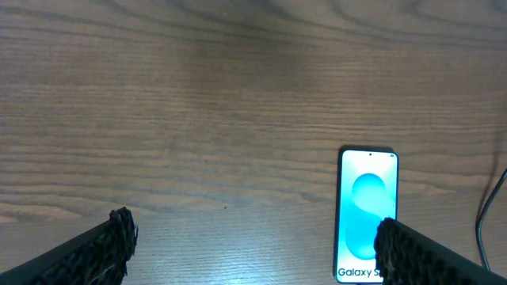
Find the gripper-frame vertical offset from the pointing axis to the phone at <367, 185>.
down by 4.3 inches
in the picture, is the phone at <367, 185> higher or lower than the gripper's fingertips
higher
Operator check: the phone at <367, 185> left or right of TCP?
right
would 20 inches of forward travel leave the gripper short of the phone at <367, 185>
no
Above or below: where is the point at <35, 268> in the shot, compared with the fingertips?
below
